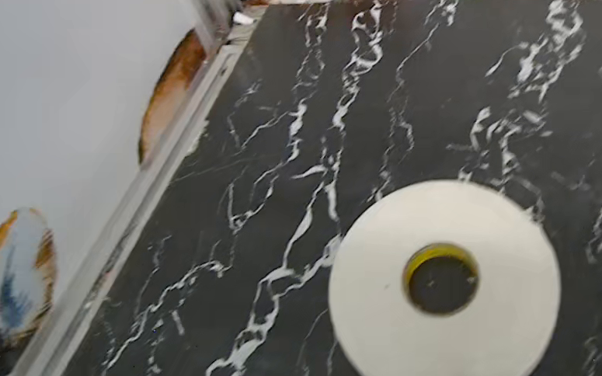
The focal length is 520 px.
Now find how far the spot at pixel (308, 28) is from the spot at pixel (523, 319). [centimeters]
31.1cm

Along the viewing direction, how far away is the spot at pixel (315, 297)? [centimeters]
30.1cm

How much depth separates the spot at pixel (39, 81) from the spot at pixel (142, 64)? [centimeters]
8.4cm

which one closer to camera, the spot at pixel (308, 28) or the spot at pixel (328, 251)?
The spot at pixel (328, 251)

